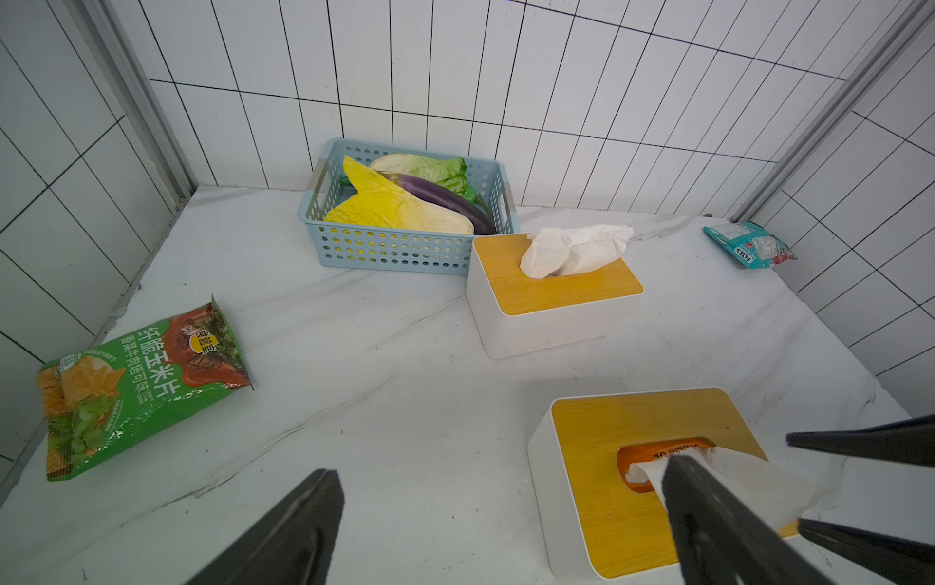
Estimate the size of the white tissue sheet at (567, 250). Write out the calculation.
True size ≈ 12.2 cm
Edges: (524, 253), (625, 248)
Size in the image = √((625 − 524)² + (253 − 248)²) = 101 px
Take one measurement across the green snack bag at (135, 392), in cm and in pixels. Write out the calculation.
True size ≈ 10.2 cm
Edges: (114, 339), (152, 435)
Size in the image = √((152 − 114)² + (435 − 339)²) = 103 px
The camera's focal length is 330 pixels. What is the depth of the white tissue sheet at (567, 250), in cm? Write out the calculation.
Depth = focal length × true size ÷ size in the image = 330 × 12.2 ÷ 101 = 39.9 cm
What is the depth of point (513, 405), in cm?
39.8
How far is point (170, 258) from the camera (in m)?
0.428
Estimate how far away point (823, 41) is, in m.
0.587
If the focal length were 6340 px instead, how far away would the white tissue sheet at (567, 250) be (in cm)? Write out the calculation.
Depth = focal length × true size ÷ size in the image = 6340 × 12.2 ÷ 101 = 765.8 cm
